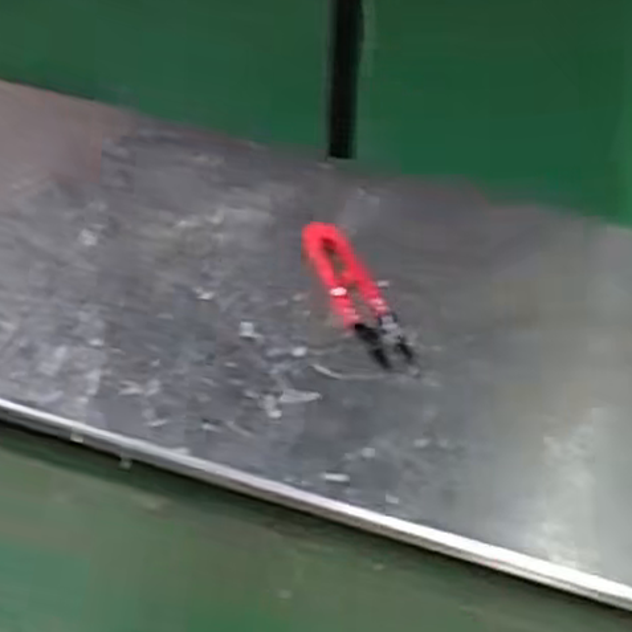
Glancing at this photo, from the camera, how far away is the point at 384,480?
42.4 cm

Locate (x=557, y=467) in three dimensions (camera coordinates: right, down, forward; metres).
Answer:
(0.107, 0.067, 0.427)

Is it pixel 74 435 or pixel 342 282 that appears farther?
pixel 342 282

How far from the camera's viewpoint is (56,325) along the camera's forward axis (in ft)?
1.568

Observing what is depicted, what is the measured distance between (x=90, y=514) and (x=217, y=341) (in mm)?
99

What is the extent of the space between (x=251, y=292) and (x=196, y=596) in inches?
6.02

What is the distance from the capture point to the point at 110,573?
16.81 inches

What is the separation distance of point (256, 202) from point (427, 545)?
22.3 cm

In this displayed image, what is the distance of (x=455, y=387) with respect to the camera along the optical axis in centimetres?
46.0

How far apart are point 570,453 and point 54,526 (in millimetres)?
235

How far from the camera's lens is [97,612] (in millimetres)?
416

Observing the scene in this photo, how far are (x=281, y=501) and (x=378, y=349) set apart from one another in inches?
3.66

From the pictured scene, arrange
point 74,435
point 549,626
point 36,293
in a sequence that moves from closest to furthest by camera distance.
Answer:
point 549,626 → point 74,435 → point 36,293

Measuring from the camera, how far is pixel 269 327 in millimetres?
479

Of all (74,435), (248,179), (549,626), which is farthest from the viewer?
(248,179)

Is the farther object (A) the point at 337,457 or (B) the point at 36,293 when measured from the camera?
(B) the point at 36,293

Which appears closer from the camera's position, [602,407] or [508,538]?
[508,538]

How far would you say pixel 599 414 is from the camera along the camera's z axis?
452 millimetres

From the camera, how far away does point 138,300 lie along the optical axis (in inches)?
19.33

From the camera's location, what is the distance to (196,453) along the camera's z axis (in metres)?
0.430

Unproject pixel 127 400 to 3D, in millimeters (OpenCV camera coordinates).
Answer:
(-86, 39, 446)

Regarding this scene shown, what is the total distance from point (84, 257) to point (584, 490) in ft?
0.915

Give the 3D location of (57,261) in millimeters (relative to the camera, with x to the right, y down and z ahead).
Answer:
(-136, -29, 509)
